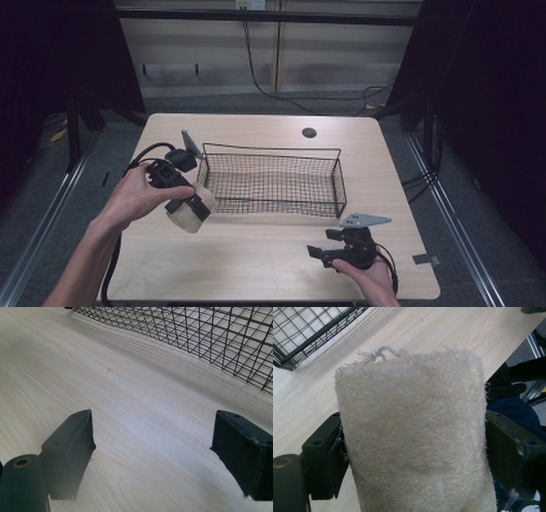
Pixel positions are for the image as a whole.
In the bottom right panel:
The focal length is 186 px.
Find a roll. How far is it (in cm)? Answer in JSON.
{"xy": [414, 435], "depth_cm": 6.7}
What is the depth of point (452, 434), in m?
0.068
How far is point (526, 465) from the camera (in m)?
0.065
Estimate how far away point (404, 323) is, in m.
0.252
